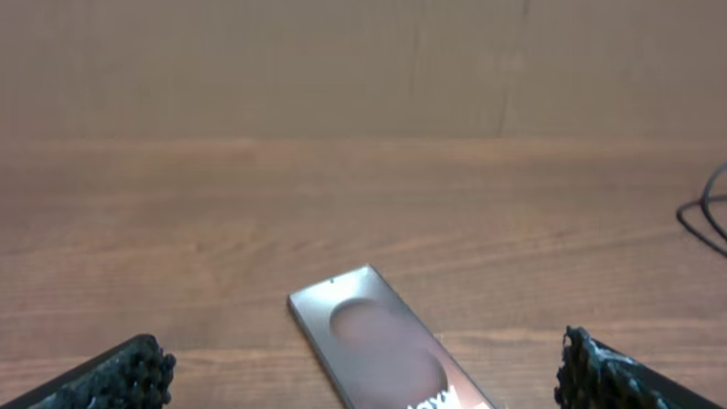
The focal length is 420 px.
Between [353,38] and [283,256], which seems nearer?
[283,256]

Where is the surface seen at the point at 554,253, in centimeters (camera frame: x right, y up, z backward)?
(18.5, -4.7, -40.4)

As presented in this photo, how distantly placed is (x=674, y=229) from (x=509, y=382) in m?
0.30

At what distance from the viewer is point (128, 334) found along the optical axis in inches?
11.89

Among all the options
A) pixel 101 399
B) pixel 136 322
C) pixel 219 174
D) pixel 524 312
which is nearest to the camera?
pixel 101 399

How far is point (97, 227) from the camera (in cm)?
41.0

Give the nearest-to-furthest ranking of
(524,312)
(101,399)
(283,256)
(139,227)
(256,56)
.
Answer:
(101,399), (524,312), (283,256), (139,227), (256,56)

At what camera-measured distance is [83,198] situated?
45.2 cm

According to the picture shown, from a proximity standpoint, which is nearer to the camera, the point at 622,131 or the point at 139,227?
the point at 139,227

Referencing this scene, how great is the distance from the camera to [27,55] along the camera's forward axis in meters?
0.52

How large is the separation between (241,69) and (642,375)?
574mm

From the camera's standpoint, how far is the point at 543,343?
30.9 cm

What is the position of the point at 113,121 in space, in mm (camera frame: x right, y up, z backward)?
(-342, 114, -575)

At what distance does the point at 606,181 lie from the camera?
534 mm

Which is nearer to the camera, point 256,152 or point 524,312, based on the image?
point 524,312

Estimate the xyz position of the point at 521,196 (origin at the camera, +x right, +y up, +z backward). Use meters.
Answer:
(0.188, 0.010, -0.496)

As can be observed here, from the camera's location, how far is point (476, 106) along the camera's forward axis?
0.62 m

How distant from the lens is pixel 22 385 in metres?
0.27

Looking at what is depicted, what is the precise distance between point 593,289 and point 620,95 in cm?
41.9

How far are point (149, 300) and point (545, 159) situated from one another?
20.15 inches

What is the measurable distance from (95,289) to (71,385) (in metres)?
0.32

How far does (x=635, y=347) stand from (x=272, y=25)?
51.9cm

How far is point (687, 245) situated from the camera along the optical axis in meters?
0.42
